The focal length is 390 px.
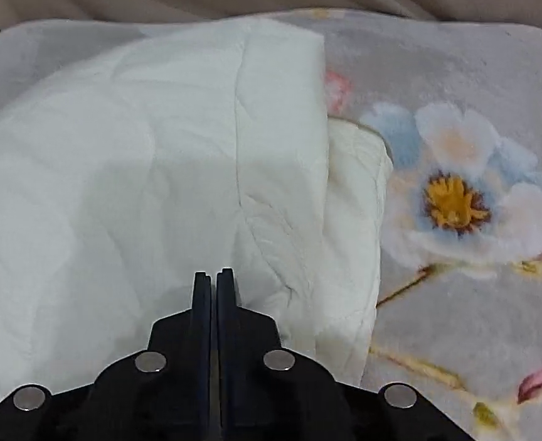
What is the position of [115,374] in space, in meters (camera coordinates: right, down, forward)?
(-0.030, 0.032, 0.069)

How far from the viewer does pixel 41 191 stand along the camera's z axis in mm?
146

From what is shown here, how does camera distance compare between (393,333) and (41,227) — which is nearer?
(41,227)

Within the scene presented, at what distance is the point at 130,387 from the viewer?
66 mm

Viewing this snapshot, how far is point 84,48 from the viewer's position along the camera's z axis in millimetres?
426

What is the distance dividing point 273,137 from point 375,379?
0.445 feet

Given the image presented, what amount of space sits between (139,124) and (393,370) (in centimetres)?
18.0

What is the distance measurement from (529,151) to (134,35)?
0.472 metres

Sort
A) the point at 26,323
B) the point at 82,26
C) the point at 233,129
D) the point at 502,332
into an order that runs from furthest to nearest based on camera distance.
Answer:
the point at 82,26 > the point at 502,332 > the point at 233,129 > the point at 26,323

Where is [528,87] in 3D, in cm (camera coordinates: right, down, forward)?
(27.7, -13.0, 32.4)

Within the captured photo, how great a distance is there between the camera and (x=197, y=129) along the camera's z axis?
0.162 m

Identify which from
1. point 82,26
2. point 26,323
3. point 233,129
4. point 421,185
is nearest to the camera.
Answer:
point 26,323

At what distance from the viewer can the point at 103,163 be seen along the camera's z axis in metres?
0.153

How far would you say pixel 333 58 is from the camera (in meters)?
0.351

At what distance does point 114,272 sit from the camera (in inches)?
5.15

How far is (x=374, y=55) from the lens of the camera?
355 millimetres

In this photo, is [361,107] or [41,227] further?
[361,107]

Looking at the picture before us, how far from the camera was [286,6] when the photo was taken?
42.6cm

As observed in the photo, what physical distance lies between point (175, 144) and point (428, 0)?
0.411 meters

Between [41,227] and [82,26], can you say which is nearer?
[41,227]

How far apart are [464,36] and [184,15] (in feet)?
1.163

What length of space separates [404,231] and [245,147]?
13.9 cm

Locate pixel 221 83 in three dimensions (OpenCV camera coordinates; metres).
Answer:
(-0.023, -0.066, 0.177)
